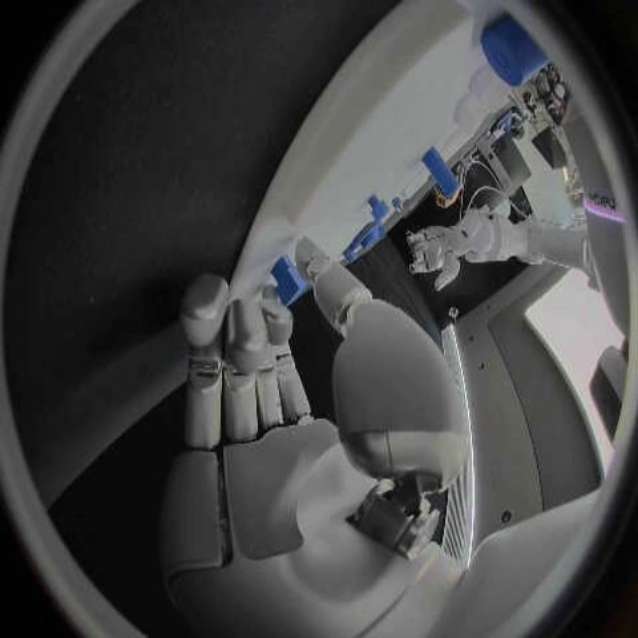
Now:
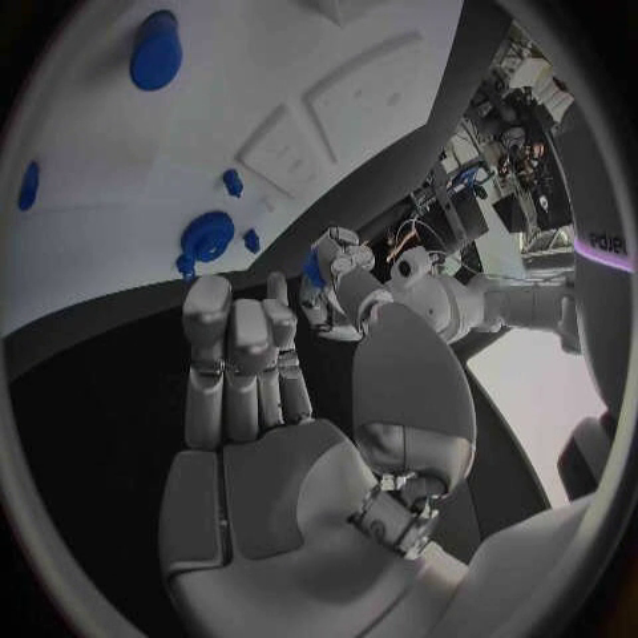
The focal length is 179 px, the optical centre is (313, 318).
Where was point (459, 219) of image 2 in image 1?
[503, 167]
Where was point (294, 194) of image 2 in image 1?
[406, 198]
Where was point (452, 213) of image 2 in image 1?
[495, 162]
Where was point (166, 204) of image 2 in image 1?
[363, 220]
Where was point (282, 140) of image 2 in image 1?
[419, 178]
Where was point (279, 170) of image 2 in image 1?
[409, 191]
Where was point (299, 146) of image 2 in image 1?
[422, 177]
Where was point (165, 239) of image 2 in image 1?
[347, 241]
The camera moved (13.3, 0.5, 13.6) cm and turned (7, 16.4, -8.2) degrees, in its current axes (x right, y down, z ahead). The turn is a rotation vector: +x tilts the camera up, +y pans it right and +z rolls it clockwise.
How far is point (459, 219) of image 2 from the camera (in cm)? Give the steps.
In image 1: (503, 167)
Lens distortion: too large to triangulate
Depth by eye ≈ 88.4 cm
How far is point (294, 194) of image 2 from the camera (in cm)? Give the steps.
In image 1: (406, 198)
Lens distortion: too large to triangulate
Depth by eye ≈ 21.4 cm
